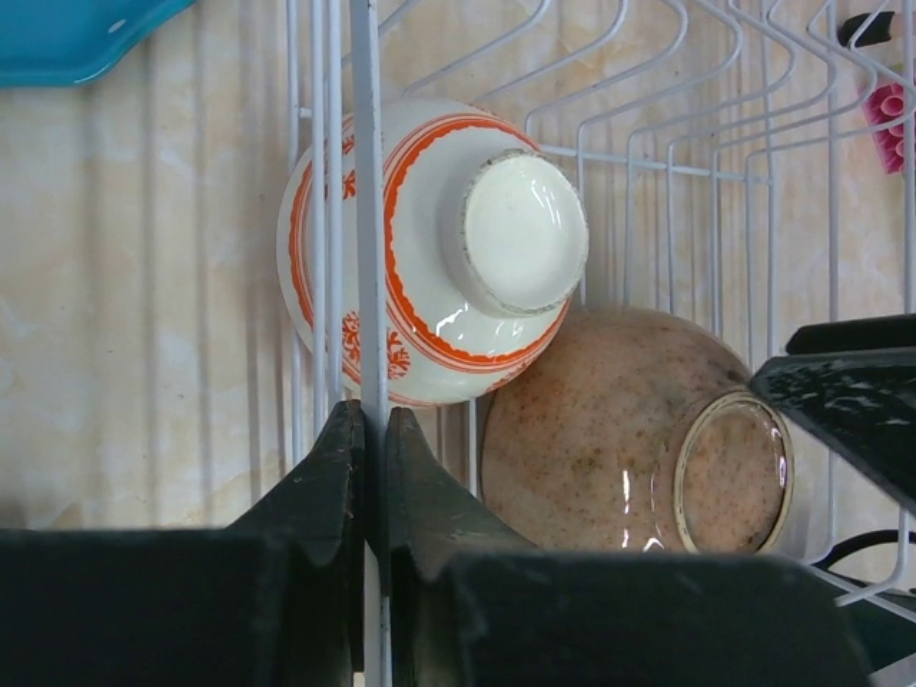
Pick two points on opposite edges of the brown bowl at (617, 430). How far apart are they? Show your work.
Physical size ≈ 11.2 cm
Edge pixels: (485, 424), (787, 433)
Size in the image = √((787 − 485)² + (433 − 424)²) = 302 px
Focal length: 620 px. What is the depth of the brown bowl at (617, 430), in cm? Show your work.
Depth = focal length × physical size / size in the image = 620 × 11.2 / 302 = 23.0 cm
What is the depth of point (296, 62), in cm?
24.2
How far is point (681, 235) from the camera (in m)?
0.34
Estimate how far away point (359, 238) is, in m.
0.13
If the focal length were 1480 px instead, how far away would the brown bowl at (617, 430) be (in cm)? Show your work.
Depth = focal length × physical size / size in the image = 1480 × 11.2 / 302 = 54.9 cm
